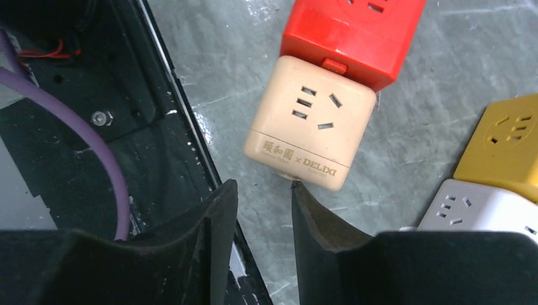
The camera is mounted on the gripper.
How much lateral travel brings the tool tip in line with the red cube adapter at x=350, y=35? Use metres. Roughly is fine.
Probably 0.04 metres to the right.

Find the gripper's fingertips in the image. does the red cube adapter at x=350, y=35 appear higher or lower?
The red cube adapter at x=350, y=35 is higher in the image.

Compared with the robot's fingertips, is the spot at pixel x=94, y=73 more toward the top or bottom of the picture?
The spot at pixel x=94, y=73 is nearer the top of the picture than the robot's fingertips.

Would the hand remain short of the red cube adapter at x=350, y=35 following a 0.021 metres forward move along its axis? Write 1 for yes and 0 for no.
1

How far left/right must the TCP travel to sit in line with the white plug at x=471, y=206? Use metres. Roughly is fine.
About 0.12 metres to the right.

